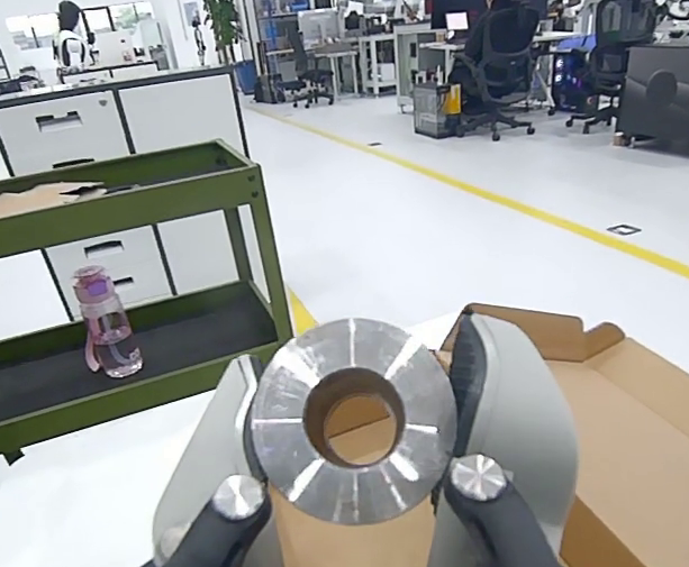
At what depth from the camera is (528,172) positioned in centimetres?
345.0

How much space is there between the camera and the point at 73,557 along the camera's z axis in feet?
1.49

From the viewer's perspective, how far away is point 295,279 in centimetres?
235.8

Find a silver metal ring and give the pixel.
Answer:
(281, 453)

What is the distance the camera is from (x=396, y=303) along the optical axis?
2021 millimetres

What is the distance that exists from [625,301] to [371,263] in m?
1.06

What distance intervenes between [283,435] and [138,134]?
1819 mm

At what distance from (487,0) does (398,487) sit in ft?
15.83

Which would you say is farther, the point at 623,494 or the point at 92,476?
the point at 92,476

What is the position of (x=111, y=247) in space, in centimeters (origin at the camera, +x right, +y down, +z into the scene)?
(-84.5, -12.6, 200.3)

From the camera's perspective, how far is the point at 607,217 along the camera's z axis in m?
2.58

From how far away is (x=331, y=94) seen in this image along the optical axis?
6385mm

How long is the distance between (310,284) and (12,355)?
1244mm

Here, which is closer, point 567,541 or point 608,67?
point 567,541

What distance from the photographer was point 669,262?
2049 mm

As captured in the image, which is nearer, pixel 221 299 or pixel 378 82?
pixel 221 299

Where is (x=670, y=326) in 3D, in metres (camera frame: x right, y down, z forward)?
(1.039, 0.128, 1.645)

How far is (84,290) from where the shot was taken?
1.03 metres
